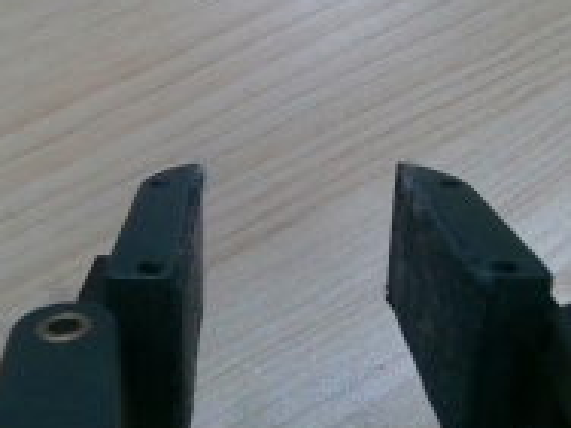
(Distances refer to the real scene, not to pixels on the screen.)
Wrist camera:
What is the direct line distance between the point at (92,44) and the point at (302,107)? Approx. 76 mm.
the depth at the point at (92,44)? Approx. 213 mm.
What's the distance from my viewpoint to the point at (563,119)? Approx. 191 mm.
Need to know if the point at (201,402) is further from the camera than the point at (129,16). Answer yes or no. No.
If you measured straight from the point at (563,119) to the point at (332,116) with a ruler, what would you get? Approx. 64 mm.
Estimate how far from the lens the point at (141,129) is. Approx. 193 mm.
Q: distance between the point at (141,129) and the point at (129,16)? Approx. 51 mm.
